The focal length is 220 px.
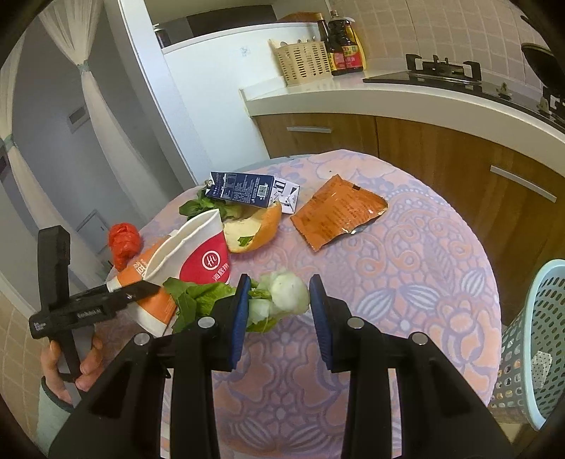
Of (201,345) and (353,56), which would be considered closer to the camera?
(201,345)

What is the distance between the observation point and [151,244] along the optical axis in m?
0.336

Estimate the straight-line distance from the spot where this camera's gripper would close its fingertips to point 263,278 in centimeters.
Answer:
1.5

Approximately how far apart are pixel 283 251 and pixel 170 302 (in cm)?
13.6

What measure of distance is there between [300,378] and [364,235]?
151 millimetres

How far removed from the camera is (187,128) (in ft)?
1.594

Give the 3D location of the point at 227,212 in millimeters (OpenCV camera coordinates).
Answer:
(-78, -26, 305)

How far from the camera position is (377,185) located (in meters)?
0.265

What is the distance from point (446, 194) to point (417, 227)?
207 mm

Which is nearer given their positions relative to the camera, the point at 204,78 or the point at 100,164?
the point at 204,78

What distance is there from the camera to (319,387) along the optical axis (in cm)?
12.8

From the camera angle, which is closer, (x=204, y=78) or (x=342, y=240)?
(x=342, y=240)

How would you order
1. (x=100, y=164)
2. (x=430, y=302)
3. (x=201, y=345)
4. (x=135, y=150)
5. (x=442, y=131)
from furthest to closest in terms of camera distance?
(x=100, y=164)
(x=135, y=150)
(x=442, y=131)
(x=430, y=302)
(x=201, y=345)

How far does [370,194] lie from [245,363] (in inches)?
8.69

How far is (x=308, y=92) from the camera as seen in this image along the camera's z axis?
391 mm

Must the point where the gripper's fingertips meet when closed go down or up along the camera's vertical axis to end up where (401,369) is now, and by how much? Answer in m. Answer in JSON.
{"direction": "down", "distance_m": 0.018}

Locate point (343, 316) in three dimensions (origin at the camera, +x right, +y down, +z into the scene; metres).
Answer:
(0.025, 0.036, 0.083)

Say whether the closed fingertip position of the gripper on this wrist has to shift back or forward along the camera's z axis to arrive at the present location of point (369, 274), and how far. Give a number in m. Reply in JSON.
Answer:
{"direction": "forward", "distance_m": 0.054}

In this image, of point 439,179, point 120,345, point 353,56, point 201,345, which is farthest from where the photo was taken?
point 353,56

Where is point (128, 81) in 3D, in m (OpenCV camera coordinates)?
(-0.591, -0.574, 0.526)

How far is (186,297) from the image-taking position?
0.135 meters

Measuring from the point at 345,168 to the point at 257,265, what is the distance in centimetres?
19.8

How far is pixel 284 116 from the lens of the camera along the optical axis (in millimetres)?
510

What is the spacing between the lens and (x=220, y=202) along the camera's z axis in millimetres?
314

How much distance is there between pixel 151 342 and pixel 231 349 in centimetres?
3.1

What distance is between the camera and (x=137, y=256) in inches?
12.70

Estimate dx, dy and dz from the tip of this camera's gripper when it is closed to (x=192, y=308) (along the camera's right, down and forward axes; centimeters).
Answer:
(-6.2, 1.7, 0.3)
